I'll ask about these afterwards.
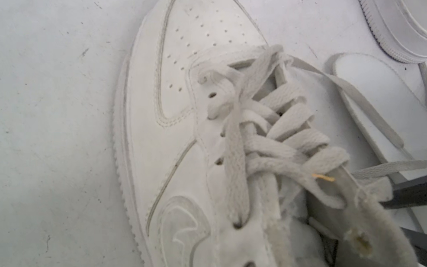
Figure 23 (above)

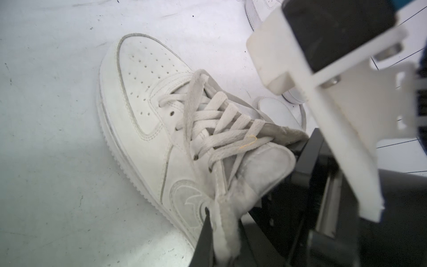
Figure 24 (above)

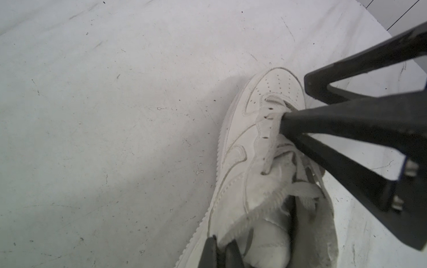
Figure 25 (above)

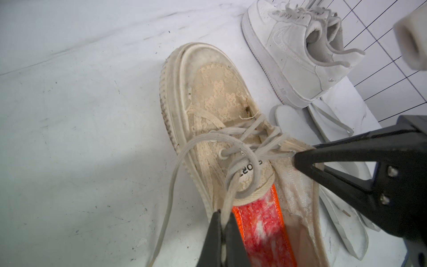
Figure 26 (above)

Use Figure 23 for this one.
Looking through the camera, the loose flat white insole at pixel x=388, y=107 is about 267 millimetres away.
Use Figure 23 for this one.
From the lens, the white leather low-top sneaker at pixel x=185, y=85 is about 138 millimetres away.
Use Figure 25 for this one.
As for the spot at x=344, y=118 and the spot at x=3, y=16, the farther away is the spot at x=3, y=16.
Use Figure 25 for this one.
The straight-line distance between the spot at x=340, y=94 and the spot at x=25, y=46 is 298 millimetres.
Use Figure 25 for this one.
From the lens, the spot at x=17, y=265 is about 141 millimetres away.
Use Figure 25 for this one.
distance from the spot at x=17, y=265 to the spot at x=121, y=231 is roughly 70 millimetres
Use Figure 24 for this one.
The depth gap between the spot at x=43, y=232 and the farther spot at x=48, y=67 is 29 millimetres.
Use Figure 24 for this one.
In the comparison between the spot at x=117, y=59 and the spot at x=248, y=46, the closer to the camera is the spot at x=248, y=46.
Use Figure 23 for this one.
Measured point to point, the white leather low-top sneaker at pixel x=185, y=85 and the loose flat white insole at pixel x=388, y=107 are 216 millimetres apart.
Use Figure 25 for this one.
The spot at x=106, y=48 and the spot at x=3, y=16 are 105 millimetres apart.
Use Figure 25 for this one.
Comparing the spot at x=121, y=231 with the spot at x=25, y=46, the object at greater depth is the spot at x=25, y=46.
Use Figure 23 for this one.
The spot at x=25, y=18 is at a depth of 183 millimetres.
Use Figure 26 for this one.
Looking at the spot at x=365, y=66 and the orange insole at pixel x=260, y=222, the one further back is the spot at x=365, y=66.
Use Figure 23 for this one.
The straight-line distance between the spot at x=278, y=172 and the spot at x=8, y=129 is 146 millimetres.
